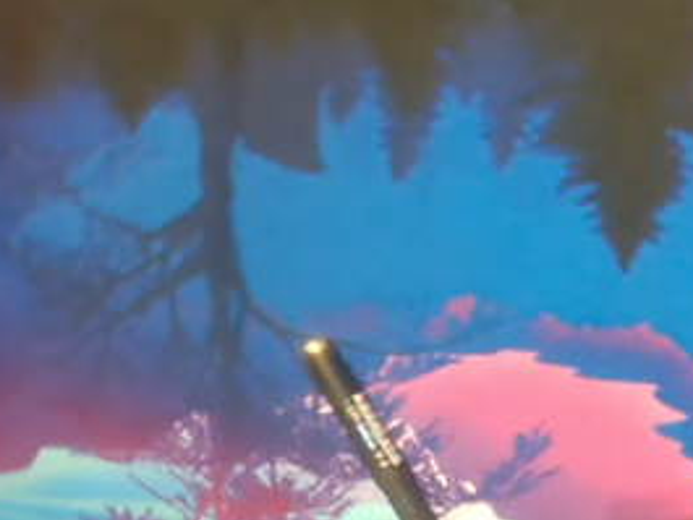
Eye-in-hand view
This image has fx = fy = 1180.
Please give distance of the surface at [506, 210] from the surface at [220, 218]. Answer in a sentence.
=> A string stretched from the surface at [506, 210] to the surface at [220, 218] would measure 11.1 centimeters.
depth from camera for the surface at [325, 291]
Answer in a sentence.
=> The estimated depth of the surface at [325, 291] from the camera is 45.5 centimeters.
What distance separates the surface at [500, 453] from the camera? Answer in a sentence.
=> The distance between the lens and the surface at [500, 453] is 43.5 centimeters.
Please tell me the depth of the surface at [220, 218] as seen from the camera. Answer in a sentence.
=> From where the picture was taken, the surface at [220, 218] is about 46.7 centimeters away.
